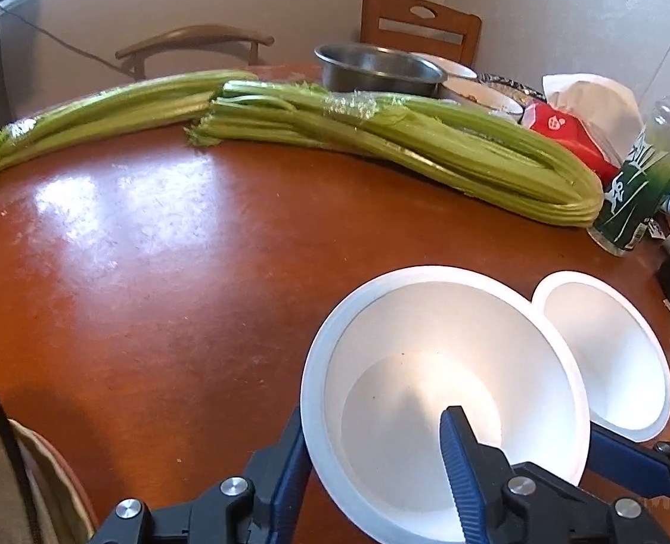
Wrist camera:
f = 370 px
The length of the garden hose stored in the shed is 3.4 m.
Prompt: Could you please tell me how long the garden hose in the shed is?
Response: The garden hose in the shed is 3.4 m long.

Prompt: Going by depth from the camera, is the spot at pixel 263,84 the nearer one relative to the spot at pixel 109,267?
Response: Nope.

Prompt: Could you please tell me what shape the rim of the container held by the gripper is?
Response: The rim of the container is round.

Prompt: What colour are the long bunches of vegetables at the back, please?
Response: The long bunches of vegetables are green.

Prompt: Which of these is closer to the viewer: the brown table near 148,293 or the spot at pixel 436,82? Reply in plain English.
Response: The brown table near 148,293, it seems.

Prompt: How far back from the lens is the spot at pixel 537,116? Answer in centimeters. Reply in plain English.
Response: Its depth is about 33.8 centimeters.

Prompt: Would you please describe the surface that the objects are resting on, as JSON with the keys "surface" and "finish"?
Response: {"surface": "table", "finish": "glossy"}

